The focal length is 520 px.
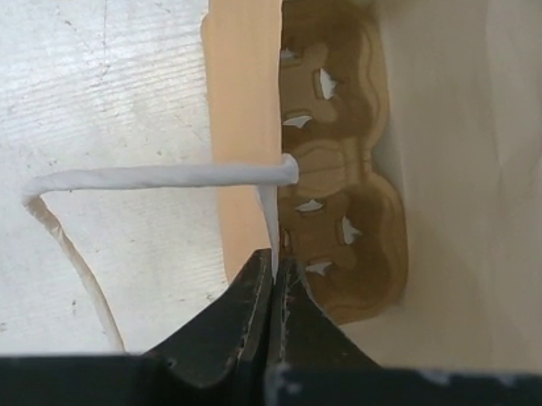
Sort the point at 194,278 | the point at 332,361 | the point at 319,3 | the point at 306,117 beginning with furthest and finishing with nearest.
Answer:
the point at 194,278
the point at 306,117
the point at 319,3
the point at 332,361

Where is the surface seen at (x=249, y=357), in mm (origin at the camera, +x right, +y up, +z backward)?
(-3, -23, -77)

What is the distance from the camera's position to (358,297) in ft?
1.141

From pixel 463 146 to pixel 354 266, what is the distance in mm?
124

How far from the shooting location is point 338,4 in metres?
0.319

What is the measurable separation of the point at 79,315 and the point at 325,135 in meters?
0.216

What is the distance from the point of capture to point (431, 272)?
0.317m

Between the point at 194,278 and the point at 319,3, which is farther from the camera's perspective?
the point at 194,278

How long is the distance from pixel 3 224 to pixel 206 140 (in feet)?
0.489

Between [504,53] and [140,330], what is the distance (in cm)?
30.0

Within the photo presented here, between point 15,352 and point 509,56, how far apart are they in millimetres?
367

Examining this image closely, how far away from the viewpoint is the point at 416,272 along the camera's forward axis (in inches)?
13.18

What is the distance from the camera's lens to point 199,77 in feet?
1.176

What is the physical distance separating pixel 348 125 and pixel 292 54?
5.9 centimetres

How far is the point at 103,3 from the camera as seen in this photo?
343 mm

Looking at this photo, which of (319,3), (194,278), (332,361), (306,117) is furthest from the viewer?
(194,278)

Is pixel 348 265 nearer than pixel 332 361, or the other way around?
pixel 332 361

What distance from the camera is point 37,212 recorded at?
14.02 inches

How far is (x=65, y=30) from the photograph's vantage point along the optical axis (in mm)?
343

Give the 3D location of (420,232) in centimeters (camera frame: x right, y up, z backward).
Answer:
(9.5, -1.9, -32.6)

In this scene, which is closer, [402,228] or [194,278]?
[402,228]

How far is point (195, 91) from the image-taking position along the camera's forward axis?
1.180 ft

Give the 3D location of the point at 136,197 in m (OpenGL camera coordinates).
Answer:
(-0.093, 0.004, -0.366)
